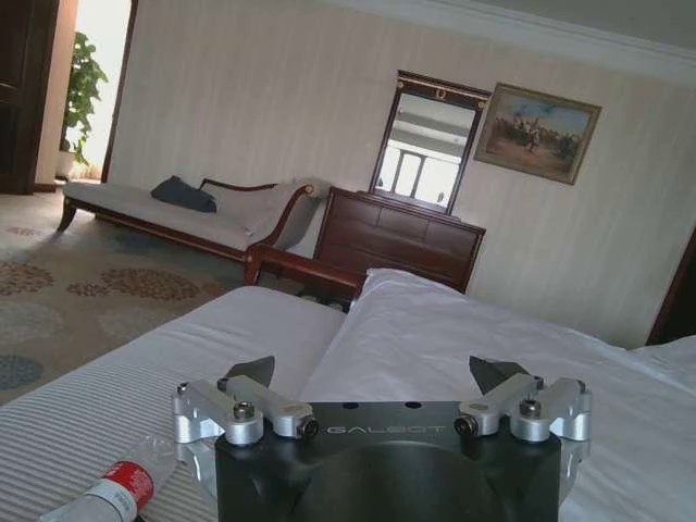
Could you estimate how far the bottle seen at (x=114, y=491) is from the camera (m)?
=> 0.47 m
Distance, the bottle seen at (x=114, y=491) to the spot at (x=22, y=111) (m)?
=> 4.42 m
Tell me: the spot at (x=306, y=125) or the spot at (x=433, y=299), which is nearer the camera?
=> the spot at (x=433, y=299)
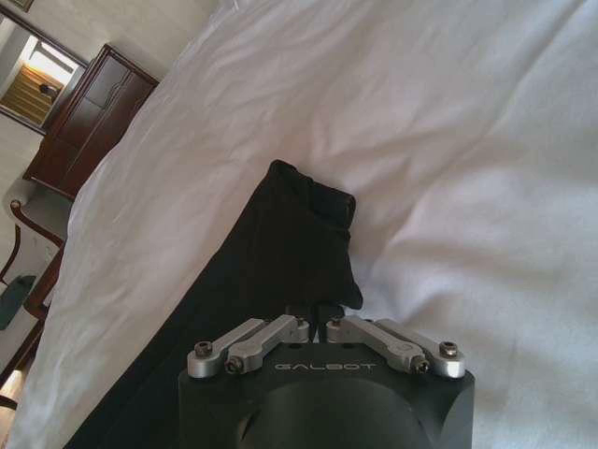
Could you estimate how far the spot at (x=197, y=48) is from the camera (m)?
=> 1.09 m
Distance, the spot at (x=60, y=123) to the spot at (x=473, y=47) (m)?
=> 3.05 m
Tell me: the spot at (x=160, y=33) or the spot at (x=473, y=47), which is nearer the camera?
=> the spot at (x=473, y=47)
